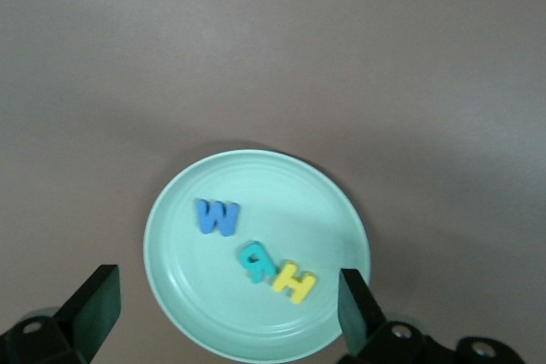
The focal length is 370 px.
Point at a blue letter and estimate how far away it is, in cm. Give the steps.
Pixel: (222, 214)
Endpoints: (198, 216), (236, 220)
Apparent size = sqrt((236 - 198)**2 + (220 - 216)**2) = 38 px
Physical size ~ 3.6 cm
Depth = focal length * physical size / apparent size = 370 * 3.6 / 38 = 35.1 cm
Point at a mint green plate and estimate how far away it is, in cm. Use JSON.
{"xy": [294, 211], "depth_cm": 33.6}
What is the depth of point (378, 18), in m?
0.305
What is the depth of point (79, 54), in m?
0.349
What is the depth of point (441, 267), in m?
0.328
